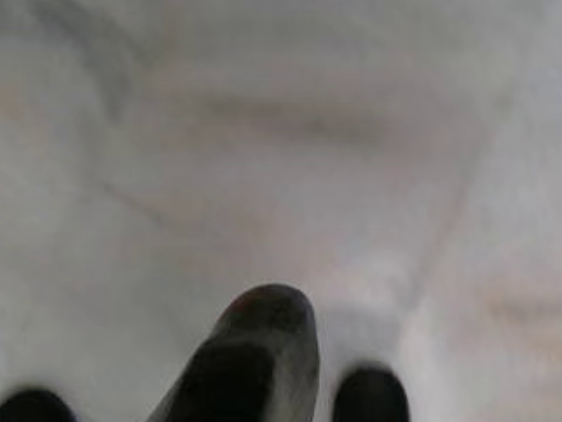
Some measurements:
Question: Is point [515, 272] out past 300 mm from the camera? Answer yes or no.
Answer: yes

Question: Give the depth of point [356, 232] relative to the camera.
Answer: Point [356, 232] appears at a camera distance of 655 mm.

Question: Depth estimate for point [150, 122], please.
Answer: From the look of it, point [150, 122] is 694 mm from the camera.

Question: Looking at this photo, what's the depth of point [458, 100]?
Answer: Point [458, 100] has a depth from the camera of 671 mm.

Question: How far does point [358, 290] lie from the point of view of this shot?
Answer: Relative to the camera, point [358, 290] sits at a depth of 644 mm.

